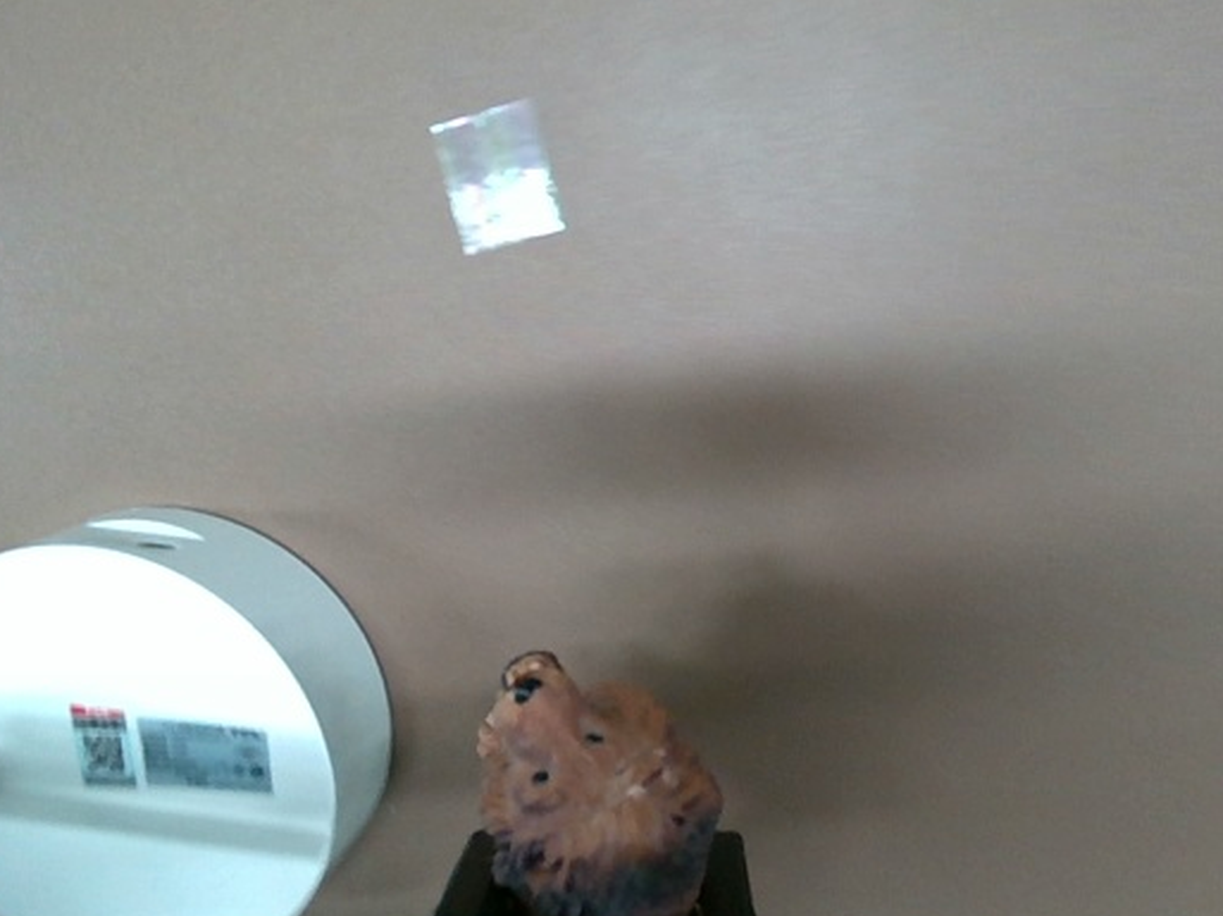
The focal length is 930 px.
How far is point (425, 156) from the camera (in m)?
0.217
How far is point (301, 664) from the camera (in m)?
0.220
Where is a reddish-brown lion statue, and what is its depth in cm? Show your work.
Location: (594, 795)
Edges: (494, 875), (704, 875)
Size in pixels = 704 - 494 = 210 px
Actual size ≈ 3.1 cm
Distance from the camera = focal length × actual size / size in pixels = 930 × 3.1 / 210 = 13.7 cm
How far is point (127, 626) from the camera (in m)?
0.218
